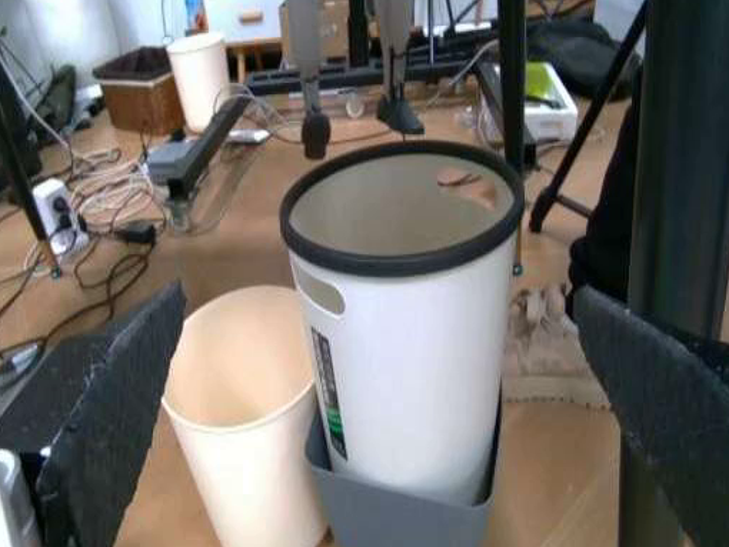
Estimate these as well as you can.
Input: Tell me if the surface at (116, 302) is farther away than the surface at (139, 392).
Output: yes
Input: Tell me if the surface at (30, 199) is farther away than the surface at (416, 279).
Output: yes
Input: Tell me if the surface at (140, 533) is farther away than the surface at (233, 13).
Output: no
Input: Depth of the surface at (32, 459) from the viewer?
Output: about 6 cm
